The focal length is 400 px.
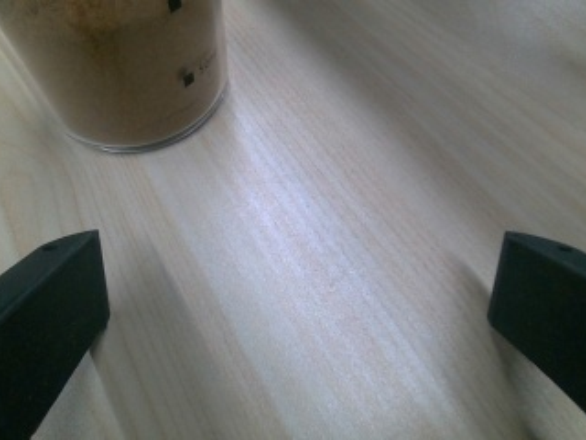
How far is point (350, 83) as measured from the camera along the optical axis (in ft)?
0.616

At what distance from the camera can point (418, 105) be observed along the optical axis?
182mm

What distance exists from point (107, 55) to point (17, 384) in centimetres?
10.2

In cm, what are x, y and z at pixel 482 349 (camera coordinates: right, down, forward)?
(6.0, 4.1, 13.1)

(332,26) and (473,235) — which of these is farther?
(332,26)

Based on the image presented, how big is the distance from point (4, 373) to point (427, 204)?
0.141 m

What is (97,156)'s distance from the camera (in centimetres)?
16.4

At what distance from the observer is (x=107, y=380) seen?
0.121 metres

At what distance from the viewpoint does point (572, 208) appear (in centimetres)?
15.9

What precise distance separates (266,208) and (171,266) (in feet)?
0.138

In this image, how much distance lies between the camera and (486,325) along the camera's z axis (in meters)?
0.135

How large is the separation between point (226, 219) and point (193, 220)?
13 millimetres

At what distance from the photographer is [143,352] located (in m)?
0.126

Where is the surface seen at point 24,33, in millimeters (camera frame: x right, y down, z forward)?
(-84, -59, 118)

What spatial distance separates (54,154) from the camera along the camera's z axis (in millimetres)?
163

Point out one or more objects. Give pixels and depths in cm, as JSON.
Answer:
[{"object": "brown jar", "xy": [121, 63], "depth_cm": 12.8}]

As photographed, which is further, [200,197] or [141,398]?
[200,197]

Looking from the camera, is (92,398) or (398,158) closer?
(92,398)
